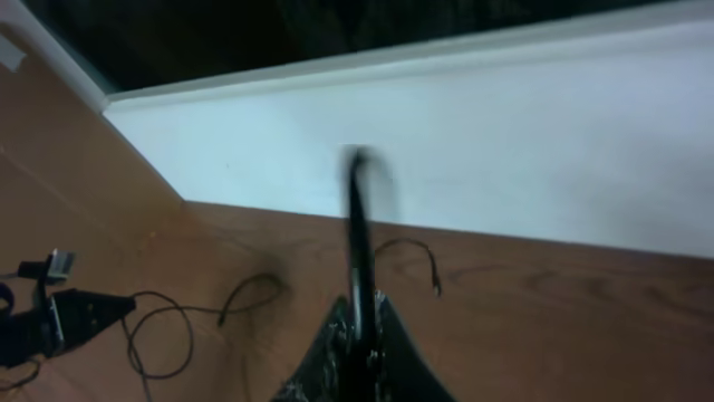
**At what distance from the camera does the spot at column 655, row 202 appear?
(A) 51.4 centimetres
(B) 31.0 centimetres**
A

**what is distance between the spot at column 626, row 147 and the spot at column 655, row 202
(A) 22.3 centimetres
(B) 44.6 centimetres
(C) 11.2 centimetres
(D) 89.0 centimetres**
C

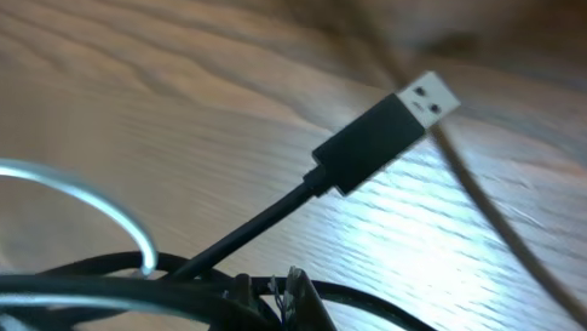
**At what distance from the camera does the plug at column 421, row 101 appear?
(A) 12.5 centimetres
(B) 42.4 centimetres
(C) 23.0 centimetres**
A

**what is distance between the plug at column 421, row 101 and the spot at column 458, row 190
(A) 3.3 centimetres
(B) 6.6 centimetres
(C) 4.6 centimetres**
A

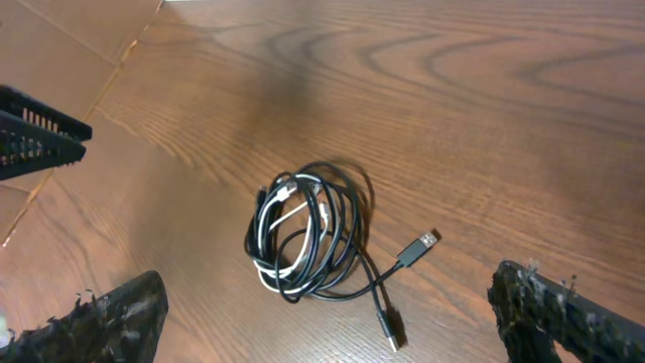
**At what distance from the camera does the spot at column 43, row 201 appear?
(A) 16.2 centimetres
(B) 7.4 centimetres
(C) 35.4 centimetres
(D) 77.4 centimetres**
D

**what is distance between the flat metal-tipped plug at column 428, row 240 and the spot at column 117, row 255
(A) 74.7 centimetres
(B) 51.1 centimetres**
B

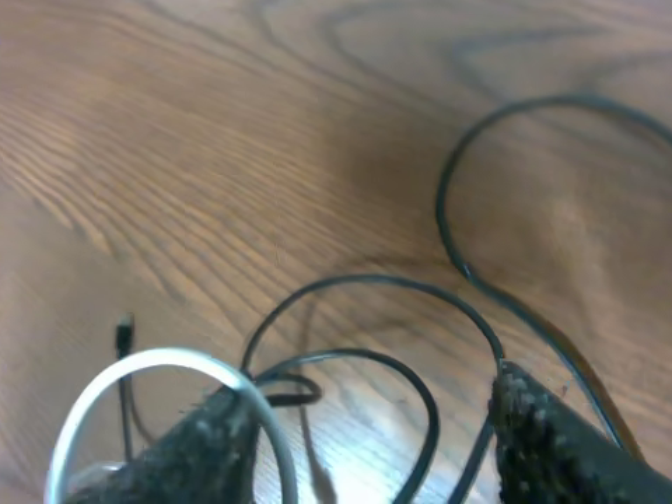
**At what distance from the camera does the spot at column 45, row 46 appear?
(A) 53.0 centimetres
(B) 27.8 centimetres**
A

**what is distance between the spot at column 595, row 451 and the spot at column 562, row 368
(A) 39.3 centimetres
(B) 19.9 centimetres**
B

